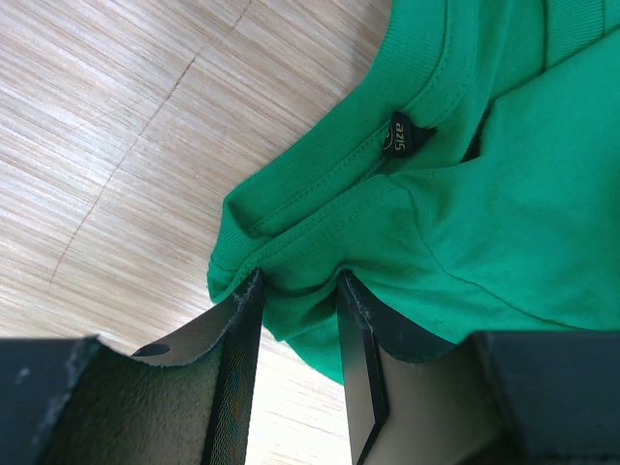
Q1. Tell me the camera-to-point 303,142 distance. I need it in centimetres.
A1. 13.1

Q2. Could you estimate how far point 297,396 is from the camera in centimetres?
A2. 18.3

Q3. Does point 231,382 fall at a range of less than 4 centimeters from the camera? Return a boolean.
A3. False

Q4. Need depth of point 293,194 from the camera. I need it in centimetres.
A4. 13.6

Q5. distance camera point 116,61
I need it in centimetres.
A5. 11.8

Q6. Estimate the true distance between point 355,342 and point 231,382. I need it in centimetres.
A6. 3.1

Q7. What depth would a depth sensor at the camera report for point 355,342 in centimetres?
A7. 9.2

